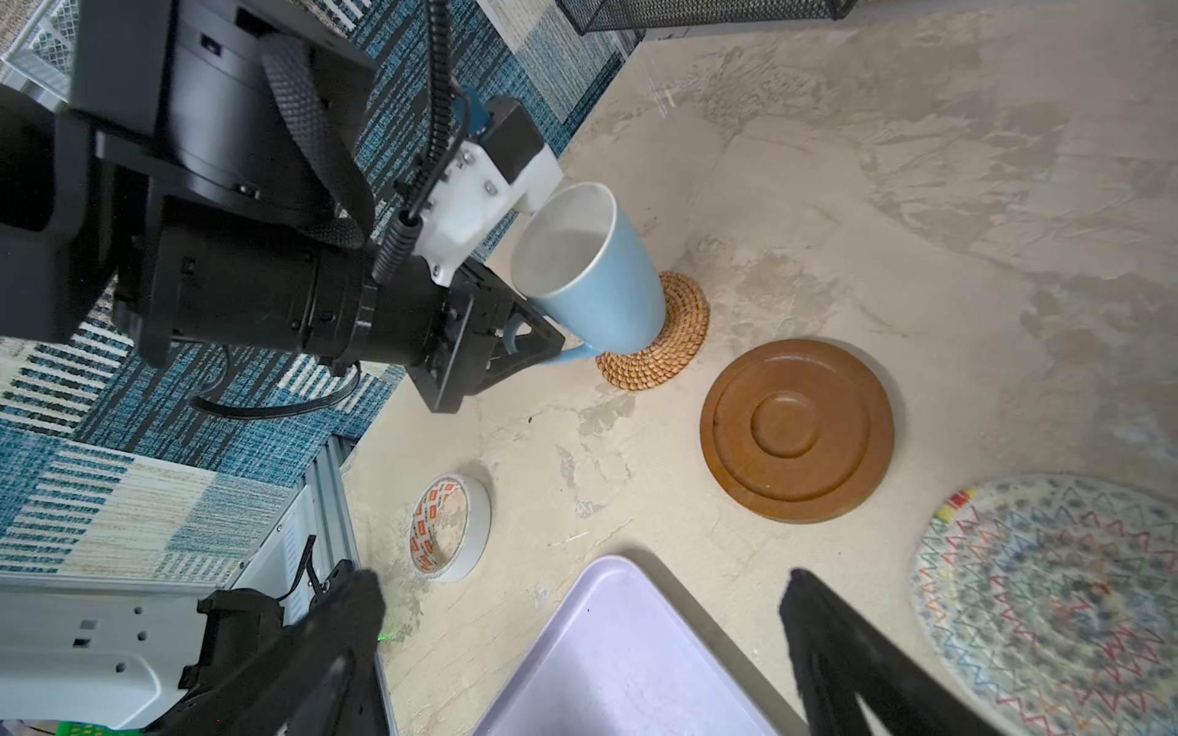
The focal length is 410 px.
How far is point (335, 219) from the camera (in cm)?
16.2
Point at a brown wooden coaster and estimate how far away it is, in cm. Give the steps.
Location: (795, 422)
Endpoints: (797, 339), (797, 522)
Span in the image = 522 - 339 = 183 px
Actual span ≈ 10.9 cm
Distance from the camera = focal length * actual span / span in the image = 410 * 10.9 / 183 = 24.4 cm
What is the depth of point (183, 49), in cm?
12.3
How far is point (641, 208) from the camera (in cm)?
43.9
